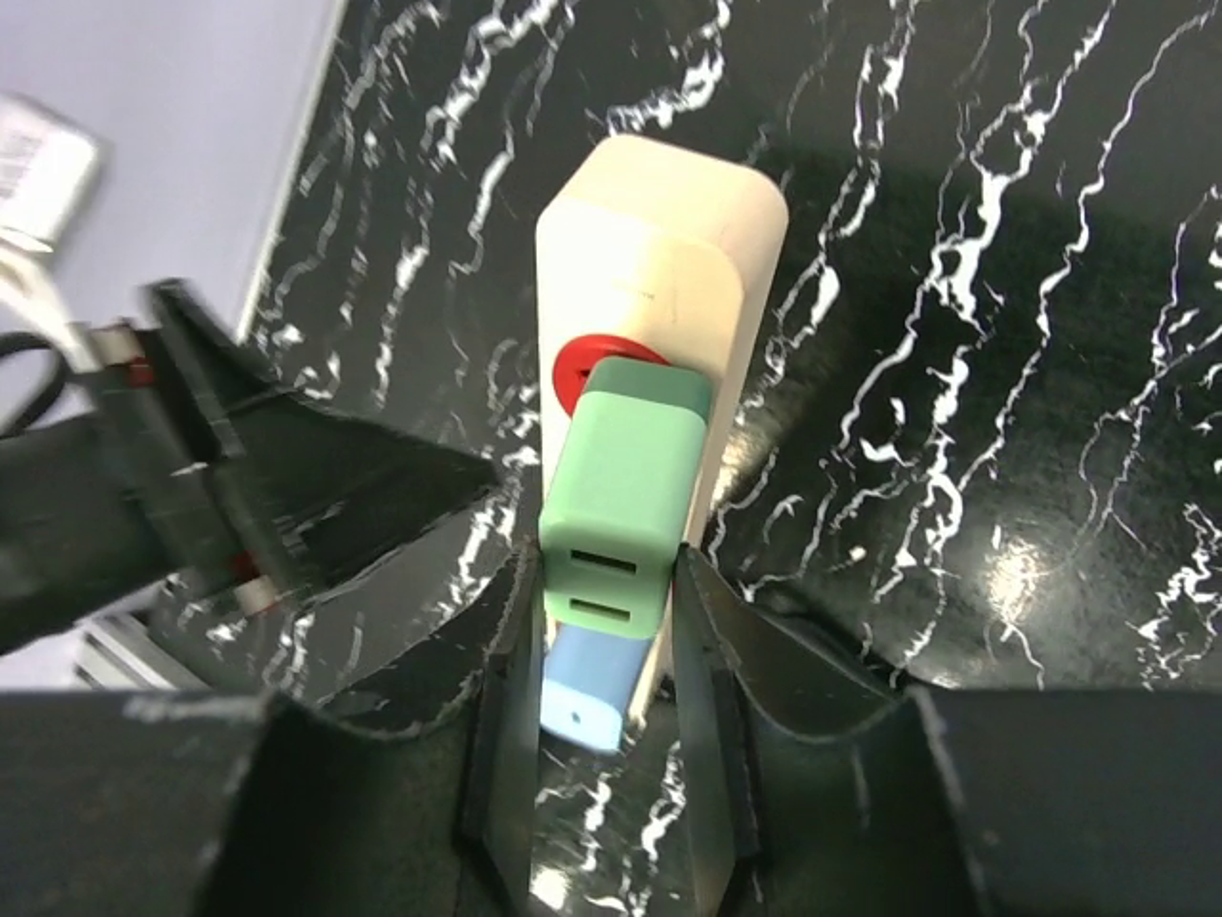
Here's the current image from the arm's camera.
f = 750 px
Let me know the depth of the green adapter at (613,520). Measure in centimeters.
Around 13.2 cm.
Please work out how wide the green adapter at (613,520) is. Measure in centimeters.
That'd be about 2.6 cm.
